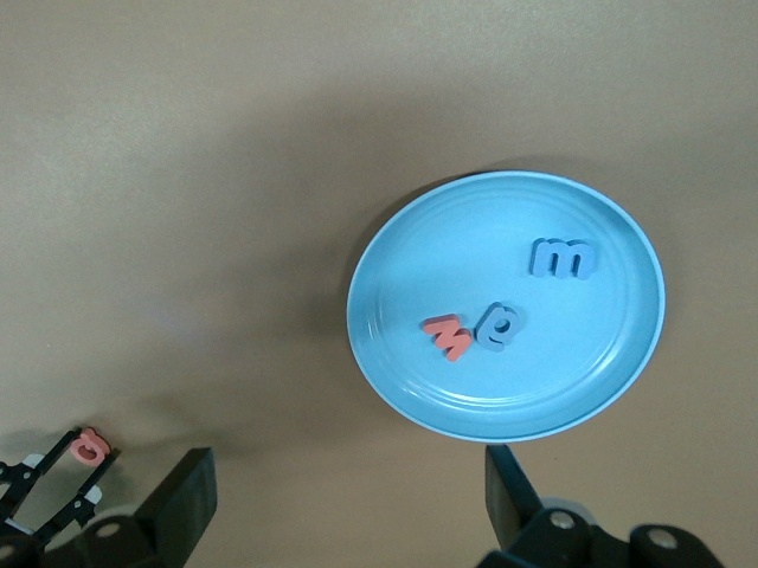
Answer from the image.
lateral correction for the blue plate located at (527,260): right
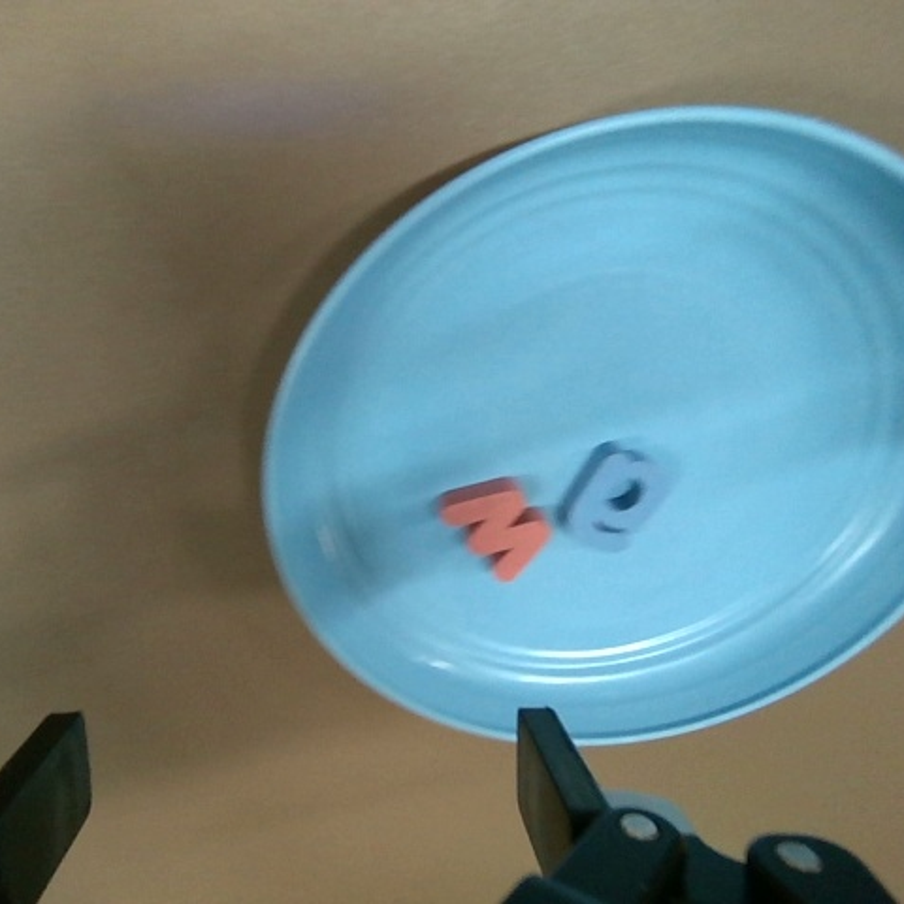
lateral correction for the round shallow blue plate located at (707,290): right
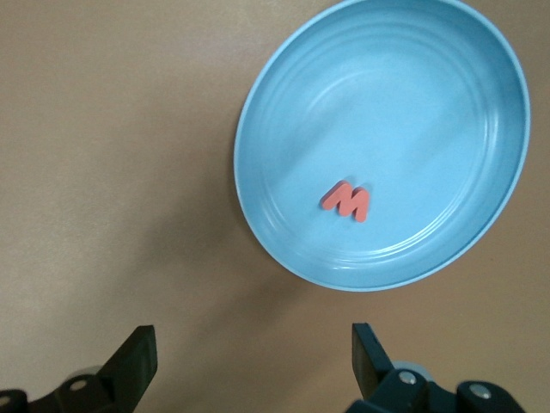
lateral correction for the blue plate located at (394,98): right
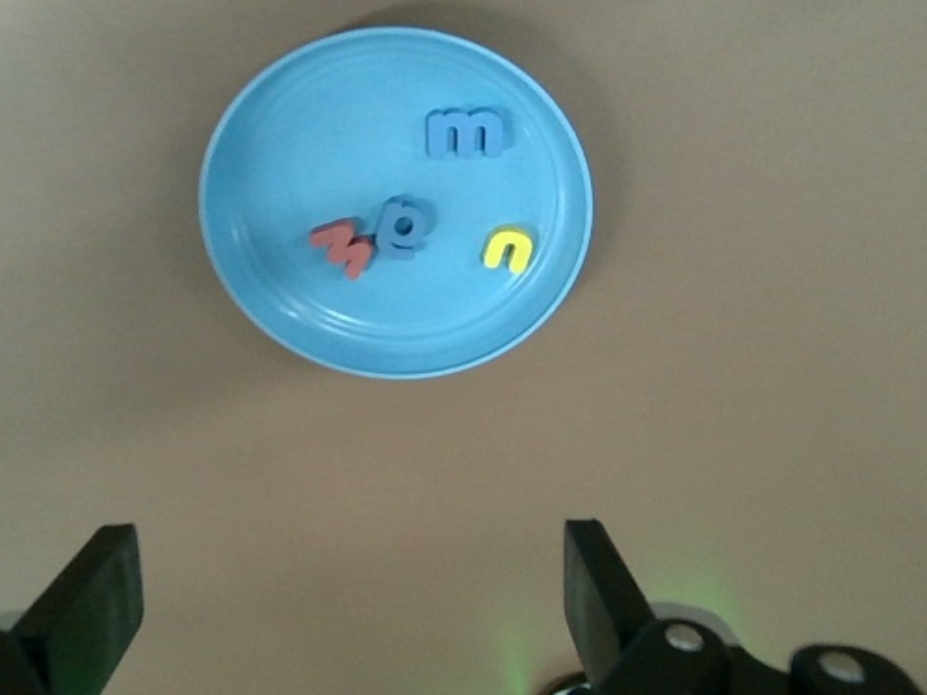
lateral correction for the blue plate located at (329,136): left
